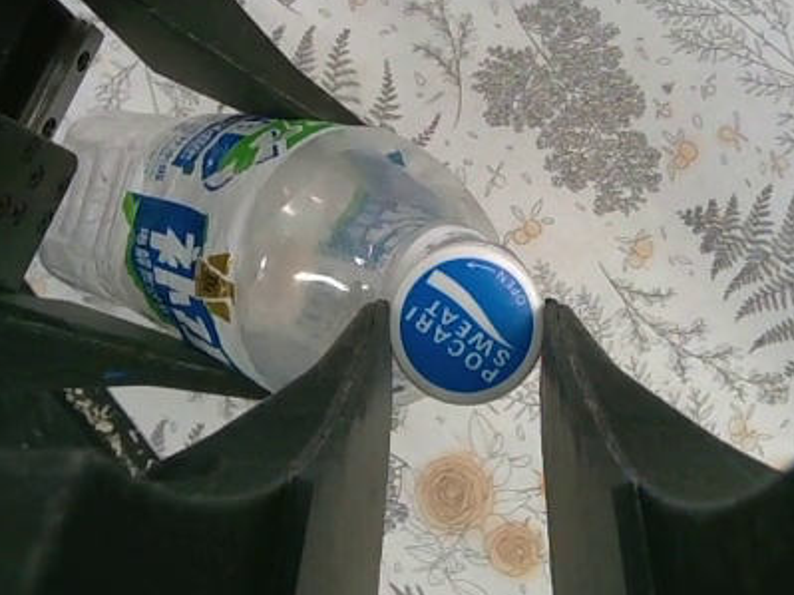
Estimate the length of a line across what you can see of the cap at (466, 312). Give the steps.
Physical size ≈ 2.9 cm
Edges: (466, 241), (466, 402)
Size in pixels = 402 − 241 = 161 px
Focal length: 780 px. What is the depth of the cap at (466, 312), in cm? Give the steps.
Distance from the camera = focal length × physical size ÷ size in pixels = 780 × 2.9 ÷ 161 = 14.0 cm
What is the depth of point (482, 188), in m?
0.430
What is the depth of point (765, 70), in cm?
43.7
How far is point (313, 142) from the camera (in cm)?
17.4
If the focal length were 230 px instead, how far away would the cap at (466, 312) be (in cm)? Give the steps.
Distance from the camera = focal length × physical size ÷ size in pixels = 230 × 2.9 ÷ 161 = 4.1 cm
